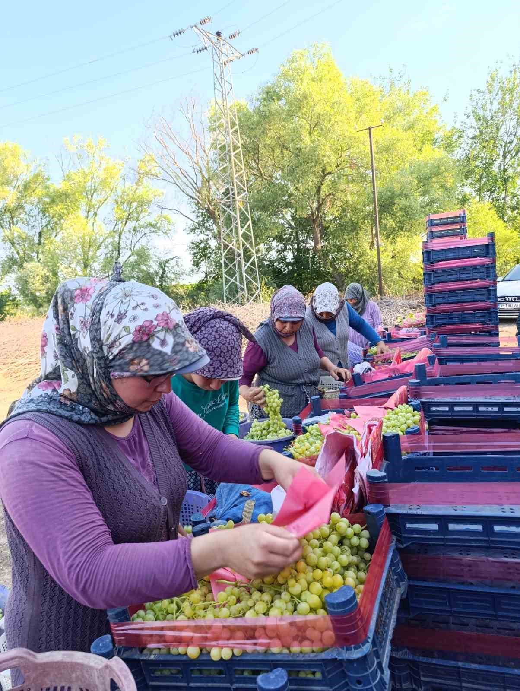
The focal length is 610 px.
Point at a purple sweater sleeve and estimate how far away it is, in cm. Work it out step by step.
Pixel: (212, 448)
Edges: (163, 399), (260, 483)
Apparent size = sqrt((260 - 163)**2 + (483 - 399)**2) = 128 px
Actual size ~ 28.7 cm
Depth = focal length * actual size / apparent size = 610 * 28.7 / 128 = 136.8 cm
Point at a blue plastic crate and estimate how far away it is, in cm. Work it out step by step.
Pixel: (461, 296)
Edges: (424, 300), (496, 293)
Apparent size = sqrt((496 - 424)**2 + (300 - 293)**2) = 72 px
Actual size ~ 40.7 cm
Depth = focal length * actual size / apparent size = 610 * 40.7 / 72 = 344.8 cm
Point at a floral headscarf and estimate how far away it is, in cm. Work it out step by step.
Pixel: (105, 348)
Edges: (11, 413), (175, 305)
Apparent size = sqrt((175 - 11)**2 + (413 - 305)**2) = 196 px
Actual size ~ 34.2 cm
Depth = focal length * actual size / apparent size = 610 * 34.2 / 196 = 106.4 cm
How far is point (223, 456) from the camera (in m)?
1.376
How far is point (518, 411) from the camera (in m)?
1.666
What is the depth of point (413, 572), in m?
1.186
